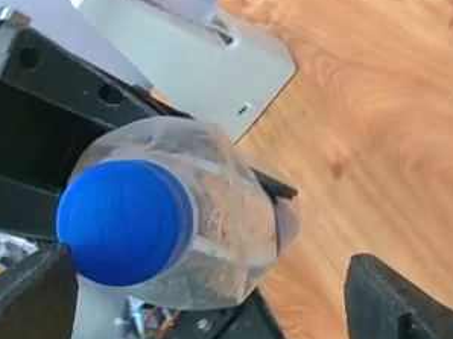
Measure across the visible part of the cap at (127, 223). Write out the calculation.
Real span ≈ 2.9 cm
Edges: (93, 167), (158, 272)
Apparent span = √((158 - 93)² + (272 - 167)²) = 123 px
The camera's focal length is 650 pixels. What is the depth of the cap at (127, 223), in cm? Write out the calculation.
Distance = focal length · real span / apparent span = 650 · 2.9 / 123 = 15.3 cm
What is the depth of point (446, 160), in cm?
45.0
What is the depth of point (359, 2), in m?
0.579
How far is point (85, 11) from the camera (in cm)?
53.7
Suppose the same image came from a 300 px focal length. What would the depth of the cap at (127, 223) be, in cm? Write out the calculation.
Distance = focal length · real span / apparent span = 300 · 2.9 / 123 = 7.1 cm
